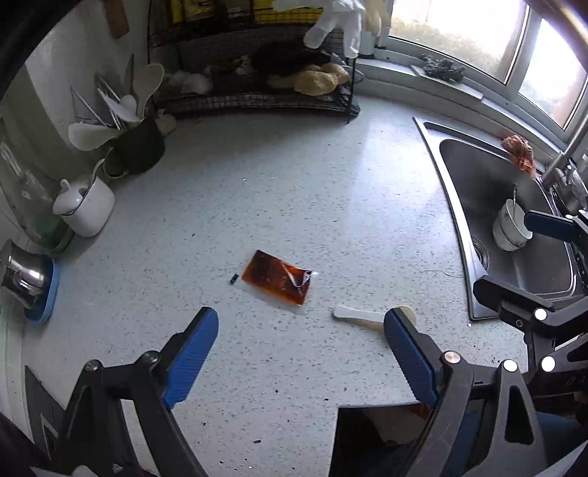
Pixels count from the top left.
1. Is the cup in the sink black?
No, it's white.
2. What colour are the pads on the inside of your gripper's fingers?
The pads are blue.
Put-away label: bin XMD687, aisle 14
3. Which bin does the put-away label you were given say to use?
Bin XMD687
4. what's the real distance the surface at <390, 292> to the torn red-brown sauce sachet @ <278, 277>
4.6 inches.
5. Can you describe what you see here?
I see a speckled pale kitchen countertop with a reddish-brown packet and a pale spoon-like utensil on it, a sink on the right, and utensils in holders on the left.
